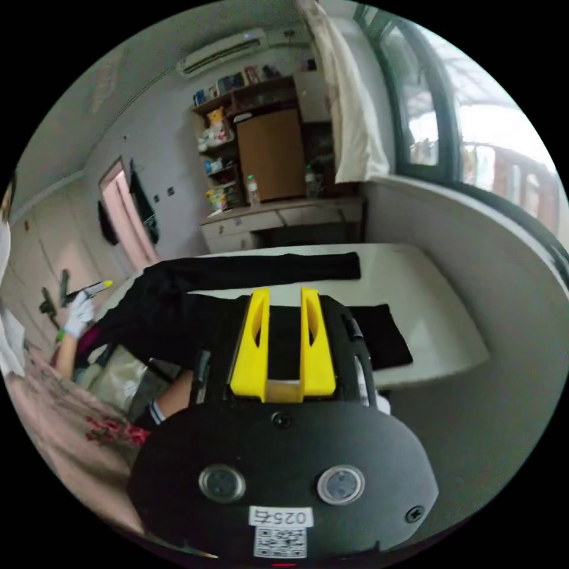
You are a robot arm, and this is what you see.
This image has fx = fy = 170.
- the point at <214, 242> depth estimate: 1.55 meters
- true distance the point at <178, 169> to the point at <214, 242>: 1.33 meters
- the point at <292, 149> distance from lens: 1.13 meters
- measured depth of the point at <401, 237>: 0.71 meters
